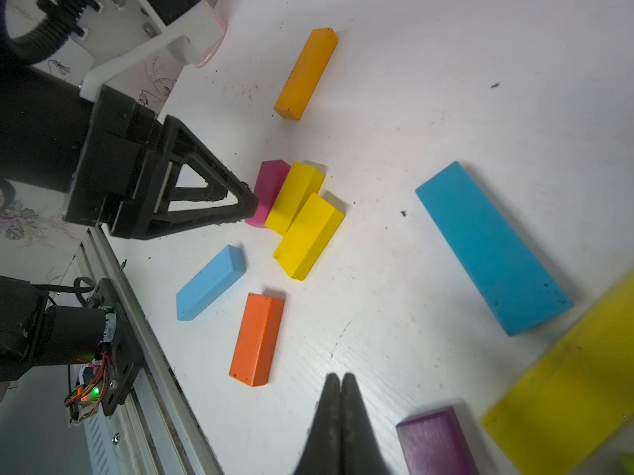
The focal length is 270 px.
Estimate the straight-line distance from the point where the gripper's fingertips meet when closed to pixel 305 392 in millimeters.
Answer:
104

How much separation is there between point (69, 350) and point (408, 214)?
402 mm

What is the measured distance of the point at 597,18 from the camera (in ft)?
0.463

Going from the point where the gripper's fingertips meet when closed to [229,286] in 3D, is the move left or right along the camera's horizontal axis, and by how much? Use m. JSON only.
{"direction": "left", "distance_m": 0.091}

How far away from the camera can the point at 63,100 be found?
0.477ft

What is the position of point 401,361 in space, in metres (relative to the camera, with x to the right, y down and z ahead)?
(0.050, 0.068, 0.154)

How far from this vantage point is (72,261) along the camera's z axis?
0.583 metres

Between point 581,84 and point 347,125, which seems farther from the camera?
point 347,125

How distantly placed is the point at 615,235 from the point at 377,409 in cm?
14.6

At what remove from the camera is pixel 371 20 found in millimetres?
254

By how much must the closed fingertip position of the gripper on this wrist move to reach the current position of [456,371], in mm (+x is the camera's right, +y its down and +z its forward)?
(66, 16, 41)

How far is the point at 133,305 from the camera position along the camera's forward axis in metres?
0.378

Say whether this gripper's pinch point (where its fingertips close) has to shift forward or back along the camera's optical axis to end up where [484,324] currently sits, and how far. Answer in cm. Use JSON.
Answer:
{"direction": "forward", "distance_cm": 3.9}

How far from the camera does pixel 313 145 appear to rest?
252 mm

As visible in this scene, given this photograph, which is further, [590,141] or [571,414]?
[590,141]

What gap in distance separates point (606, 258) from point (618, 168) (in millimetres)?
43

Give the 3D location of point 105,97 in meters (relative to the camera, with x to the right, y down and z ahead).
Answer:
(-0.105, -0.065, 0.141)

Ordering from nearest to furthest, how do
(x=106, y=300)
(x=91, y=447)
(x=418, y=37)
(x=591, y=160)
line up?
1. (x=591, y=160)
2. (x=418, y=37)
3. (x=91, y=447)
4. (x=106, y=300)

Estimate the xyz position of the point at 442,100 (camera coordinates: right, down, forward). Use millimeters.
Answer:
(91, -92, 185)

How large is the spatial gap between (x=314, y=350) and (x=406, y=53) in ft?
0.765

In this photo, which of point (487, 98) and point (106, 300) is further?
point (106, 300)

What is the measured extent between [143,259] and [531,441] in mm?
442

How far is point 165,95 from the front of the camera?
0.589 meters

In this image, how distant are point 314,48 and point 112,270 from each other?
0.426 m

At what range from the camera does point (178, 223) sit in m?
0.178

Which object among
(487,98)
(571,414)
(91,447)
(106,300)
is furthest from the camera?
(106,300)

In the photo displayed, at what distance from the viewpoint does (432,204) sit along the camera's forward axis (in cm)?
15.6
